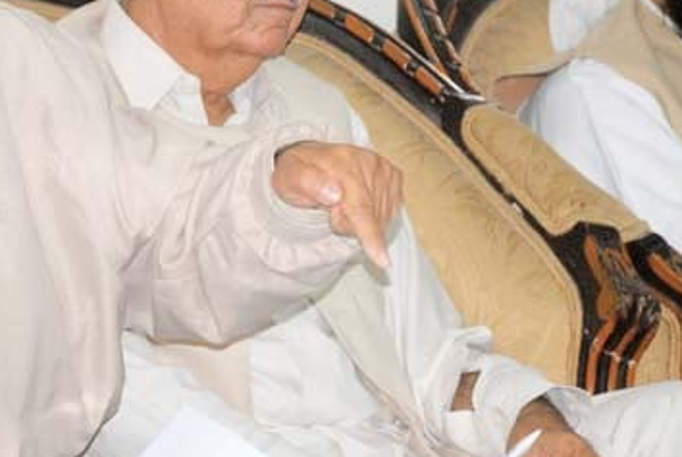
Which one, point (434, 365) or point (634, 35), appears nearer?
point (434, 365)

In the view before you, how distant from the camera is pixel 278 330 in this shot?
3535 mm

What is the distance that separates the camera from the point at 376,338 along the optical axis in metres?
3.52

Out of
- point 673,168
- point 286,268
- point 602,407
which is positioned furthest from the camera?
point 673,168

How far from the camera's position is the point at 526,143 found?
3.94 metres

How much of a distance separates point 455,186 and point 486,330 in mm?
383

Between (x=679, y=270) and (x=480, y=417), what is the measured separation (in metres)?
0.46

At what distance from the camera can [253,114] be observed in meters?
3.66

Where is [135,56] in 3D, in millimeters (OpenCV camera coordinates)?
(-347, -291, 3599)

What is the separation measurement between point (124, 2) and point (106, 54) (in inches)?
5.5

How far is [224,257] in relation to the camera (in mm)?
2996

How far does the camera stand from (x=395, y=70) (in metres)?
4.02

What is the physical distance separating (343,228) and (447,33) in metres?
1.67

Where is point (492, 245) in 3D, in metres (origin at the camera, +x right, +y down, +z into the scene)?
(0.27, 0.03, 3.89)

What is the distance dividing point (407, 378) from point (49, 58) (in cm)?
84

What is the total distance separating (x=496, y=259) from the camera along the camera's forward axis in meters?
3.88

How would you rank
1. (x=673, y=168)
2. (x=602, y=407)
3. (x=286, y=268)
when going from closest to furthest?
(x=286, y=268), (x=602, y=407), (x=673, y=168)

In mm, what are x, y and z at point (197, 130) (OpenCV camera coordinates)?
(-222, -152, 3297)

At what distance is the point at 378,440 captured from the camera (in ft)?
11.5

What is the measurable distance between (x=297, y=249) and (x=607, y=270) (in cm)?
99

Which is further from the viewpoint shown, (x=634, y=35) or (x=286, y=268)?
(x=634, y=35)

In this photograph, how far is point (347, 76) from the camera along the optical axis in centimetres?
402

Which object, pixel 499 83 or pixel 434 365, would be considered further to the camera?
pixel 499 83
